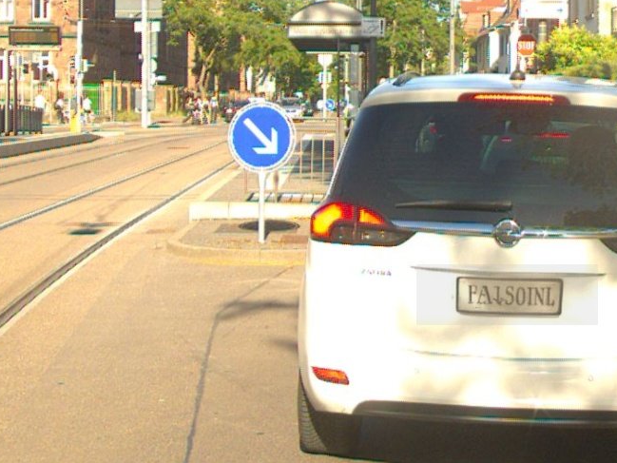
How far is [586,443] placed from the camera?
237 inches

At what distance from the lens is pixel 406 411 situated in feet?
19.6

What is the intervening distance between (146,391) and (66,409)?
529 millimetres

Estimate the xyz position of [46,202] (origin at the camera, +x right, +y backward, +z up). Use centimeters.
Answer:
(-384, -2309, 42)

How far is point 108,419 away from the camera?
7.58 m

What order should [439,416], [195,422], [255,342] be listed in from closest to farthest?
[439,416] → [195,422] → [255,342]

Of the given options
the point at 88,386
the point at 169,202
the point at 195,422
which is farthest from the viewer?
the point at 169,202

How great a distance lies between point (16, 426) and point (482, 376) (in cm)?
263

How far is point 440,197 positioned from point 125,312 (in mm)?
5905

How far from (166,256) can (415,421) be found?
9306 millimetres

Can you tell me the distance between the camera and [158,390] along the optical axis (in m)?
8.30

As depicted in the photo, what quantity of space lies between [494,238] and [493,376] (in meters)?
0.51

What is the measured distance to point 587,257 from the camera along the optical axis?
19.3 ft

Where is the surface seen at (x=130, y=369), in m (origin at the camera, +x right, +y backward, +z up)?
(-0.99, -8.89, -0.74)

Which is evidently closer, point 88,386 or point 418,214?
point 418,214

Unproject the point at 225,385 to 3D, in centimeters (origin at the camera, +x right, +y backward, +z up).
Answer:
(-44, -851, -79)

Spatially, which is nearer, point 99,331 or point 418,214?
point 418,214

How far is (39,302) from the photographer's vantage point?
39.5 feet

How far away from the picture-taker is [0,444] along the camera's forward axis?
702cm

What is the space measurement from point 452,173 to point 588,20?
64.6 meters

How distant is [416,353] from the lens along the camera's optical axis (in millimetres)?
6036

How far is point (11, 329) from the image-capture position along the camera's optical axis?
10.7m

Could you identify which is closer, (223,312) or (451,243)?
(451,243)
